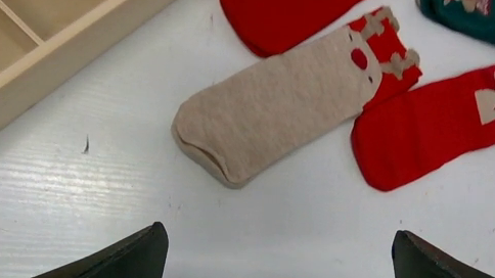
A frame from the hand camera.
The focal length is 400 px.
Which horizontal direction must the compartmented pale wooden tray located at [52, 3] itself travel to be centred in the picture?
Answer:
Right.
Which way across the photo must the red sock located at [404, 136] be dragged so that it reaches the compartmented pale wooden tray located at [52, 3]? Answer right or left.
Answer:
Left.
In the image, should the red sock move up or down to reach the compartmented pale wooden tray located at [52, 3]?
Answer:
Up.
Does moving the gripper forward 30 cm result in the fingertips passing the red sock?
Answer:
Yes.
